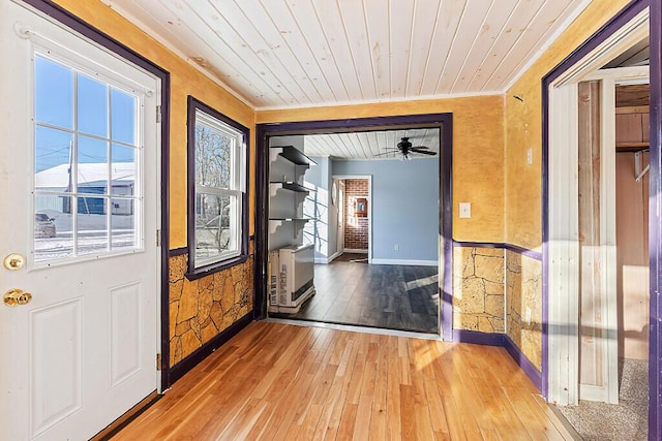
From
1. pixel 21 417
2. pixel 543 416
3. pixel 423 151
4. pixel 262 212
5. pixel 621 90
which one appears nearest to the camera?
pixel 21 417

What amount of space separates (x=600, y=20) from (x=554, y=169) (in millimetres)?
830

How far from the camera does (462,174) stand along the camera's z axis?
9.57 ft

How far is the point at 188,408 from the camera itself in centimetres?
189

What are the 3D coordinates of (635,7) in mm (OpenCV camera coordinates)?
(1321, -924, 1304)

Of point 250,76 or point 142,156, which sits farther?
point 250,76

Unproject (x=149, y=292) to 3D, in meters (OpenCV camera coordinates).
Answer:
(-1.18, 0.47, 1.96)

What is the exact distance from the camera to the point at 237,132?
10.1ft

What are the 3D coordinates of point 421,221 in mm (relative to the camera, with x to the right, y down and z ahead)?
(2125, 24, 7059)

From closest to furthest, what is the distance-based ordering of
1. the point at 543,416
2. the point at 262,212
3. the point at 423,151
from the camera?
the point at 543,416, the point at 262,212, the point at 423,151

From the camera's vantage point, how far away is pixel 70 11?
1.46 m

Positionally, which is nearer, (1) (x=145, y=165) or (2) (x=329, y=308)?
(1) (x=145, y=165)

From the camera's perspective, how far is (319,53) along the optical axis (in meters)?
2.16

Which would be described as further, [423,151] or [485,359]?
[423,151]

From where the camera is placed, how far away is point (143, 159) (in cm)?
191

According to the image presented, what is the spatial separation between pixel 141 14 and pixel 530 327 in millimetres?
3342

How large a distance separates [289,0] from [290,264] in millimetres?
2754

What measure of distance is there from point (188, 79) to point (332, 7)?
127 centimetres

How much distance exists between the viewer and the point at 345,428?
1.73m

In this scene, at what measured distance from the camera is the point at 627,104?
2426 millimetres

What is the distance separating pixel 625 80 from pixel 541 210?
925 mm

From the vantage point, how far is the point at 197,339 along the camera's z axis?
7.91 feet

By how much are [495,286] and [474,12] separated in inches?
88.6
